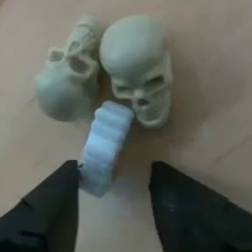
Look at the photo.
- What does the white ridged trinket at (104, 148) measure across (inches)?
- 0.4 in
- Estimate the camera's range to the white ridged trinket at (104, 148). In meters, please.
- 0.100 m
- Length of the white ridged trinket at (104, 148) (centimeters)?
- 3.2 cm
